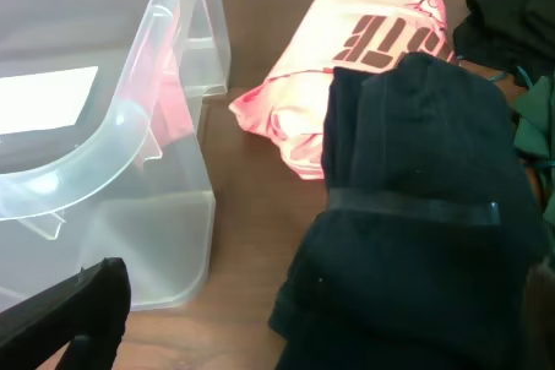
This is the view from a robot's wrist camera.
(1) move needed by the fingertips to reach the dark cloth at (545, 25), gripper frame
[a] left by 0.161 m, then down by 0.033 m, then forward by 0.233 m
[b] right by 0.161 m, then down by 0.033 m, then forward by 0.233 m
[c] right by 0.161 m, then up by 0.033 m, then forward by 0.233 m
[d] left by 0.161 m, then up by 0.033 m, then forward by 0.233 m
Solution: [c]
